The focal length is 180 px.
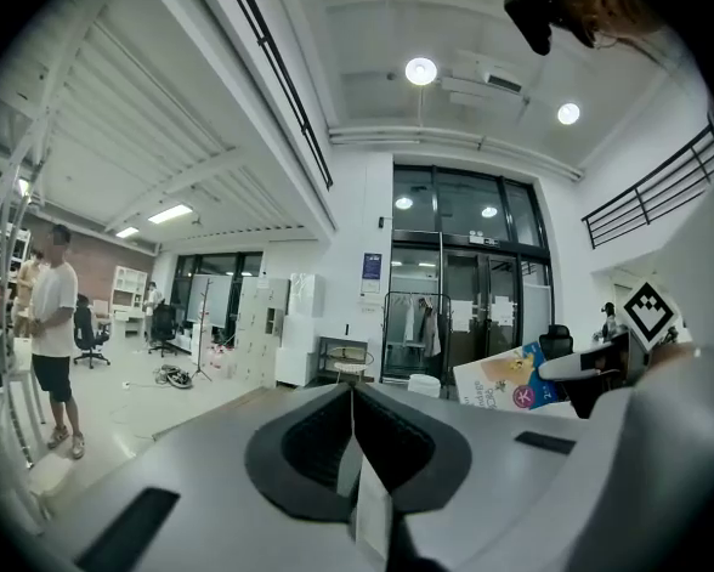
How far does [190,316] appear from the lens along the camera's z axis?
11.543 feet

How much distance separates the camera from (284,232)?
10.423 ft

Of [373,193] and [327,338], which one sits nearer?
[327,338]

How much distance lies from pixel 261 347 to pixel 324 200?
2323 millimetres

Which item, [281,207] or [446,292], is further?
[446,292]

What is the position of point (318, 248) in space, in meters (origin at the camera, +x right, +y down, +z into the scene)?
(-0.661, -0.658, 3.115)

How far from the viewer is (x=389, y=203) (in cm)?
316.4

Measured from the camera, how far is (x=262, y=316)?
101.05 inches

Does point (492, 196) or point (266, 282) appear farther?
point (492, 196)

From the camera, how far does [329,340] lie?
2.46 metres

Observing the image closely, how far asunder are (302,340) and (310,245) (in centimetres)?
165.1

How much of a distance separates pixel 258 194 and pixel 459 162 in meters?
3.91

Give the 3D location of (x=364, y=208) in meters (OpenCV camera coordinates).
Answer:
(0.147, -1.405, 3.183)

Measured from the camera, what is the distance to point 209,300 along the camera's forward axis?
11.382 ft

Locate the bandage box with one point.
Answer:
(508, 377)

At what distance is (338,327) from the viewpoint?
281.5 cm

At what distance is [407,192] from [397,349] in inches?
119.52

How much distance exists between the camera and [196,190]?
1.86 meters
